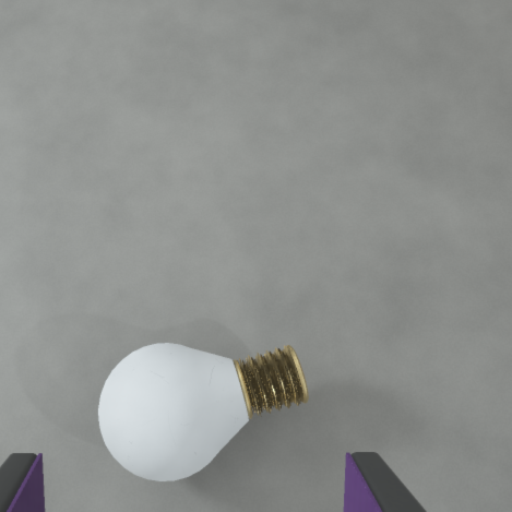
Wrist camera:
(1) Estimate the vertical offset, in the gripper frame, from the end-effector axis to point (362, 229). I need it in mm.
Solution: 24 mm up.
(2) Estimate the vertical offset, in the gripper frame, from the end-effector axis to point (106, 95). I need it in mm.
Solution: 98 mm up.
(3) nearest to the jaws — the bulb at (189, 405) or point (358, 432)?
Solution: The bulb at (189, 405).
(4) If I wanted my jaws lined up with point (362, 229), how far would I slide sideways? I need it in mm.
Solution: 88 mm right.
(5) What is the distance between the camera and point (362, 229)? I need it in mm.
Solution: 273 mm.
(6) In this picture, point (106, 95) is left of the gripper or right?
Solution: Left.
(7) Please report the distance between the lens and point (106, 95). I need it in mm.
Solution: 309 mm.
